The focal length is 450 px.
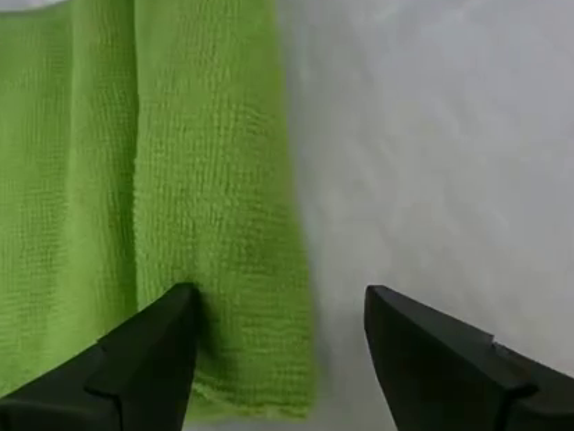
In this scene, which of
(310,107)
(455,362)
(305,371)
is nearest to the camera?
(455,362)

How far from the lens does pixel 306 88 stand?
0.140m

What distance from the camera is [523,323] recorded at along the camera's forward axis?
0.113 m

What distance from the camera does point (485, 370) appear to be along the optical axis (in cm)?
6.8

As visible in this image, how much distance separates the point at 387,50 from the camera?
13.9 cm

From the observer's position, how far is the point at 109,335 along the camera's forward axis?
0.238 feet

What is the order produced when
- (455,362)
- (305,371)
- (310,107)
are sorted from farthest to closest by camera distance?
(310,107) → (305,371) → (455,362)

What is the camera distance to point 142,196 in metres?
0.113

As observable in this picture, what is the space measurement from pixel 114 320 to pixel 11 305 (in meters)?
0.038

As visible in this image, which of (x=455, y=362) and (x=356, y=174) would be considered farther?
(x=356, y=174)

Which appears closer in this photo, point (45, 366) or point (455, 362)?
point (455, 362)

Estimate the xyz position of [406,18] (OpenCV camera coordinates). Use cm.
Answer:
(3.6, -5.9, 14.1)

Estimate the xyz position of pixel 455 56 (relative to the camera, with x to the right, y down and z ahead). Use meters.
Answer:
(0.048, -0.046, 0.135)

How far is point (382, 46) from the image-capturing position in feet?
0.459

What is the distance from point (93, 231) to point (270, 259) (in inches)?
2.07

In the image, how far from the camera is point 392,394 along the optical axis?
3.72 inches

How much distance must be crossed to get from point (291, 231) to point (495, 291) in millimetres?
53

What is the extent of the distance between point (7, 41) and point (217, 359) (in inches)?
5.38

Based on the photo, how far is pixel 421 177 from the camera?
127 millimetres

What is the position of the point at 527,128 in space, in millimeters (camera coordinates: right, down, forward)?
(63, -23, 126)

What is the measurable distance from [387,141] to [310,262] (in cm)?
4.1

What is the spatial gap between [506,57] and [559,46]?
0.013 m

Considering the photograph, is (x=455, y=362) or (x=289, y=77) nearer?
(x=455, y=362)
